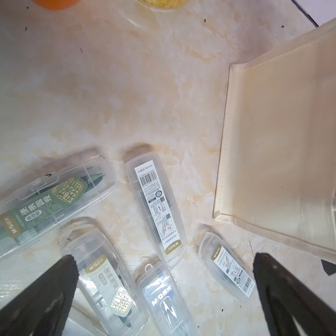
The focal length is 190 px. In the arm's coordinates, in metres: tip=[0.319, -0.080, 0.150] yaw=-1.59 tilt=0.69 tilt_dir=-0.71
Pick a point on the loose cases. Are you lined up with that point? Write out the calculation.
Loose cases: at (155, 209)
Going straight down, the gripper lands at: (107, 213)
Gap right in the picture ≈ 0.052 m
Gap up in the picture ≈ 0.003 m
Picture right, in the arm's axes = (cos(yaw), sin(yaw)) = (cos(-1.59), sin(-1.59)) = (-0.019, -1.000)
Picture up, in the arm's axes = (-sin(yaw), cos(yaw)) = (1.000, -0.019)
Move = gap right × picture right + gap up × picture up = 0.052 × (-0.019, -1.000) + 0.003 × (1.000, -0.019) = (0.002, -0.052) m
Target = tip + move = (0.319, -0.080) + (0.002, -0.052) = (0.321, -0.132) m
Length of the move = √(0.002² + (-0.052)²) = 0.052 m
Lined up (within 0.02 m)? 0.052 ≥ 0.02, so no
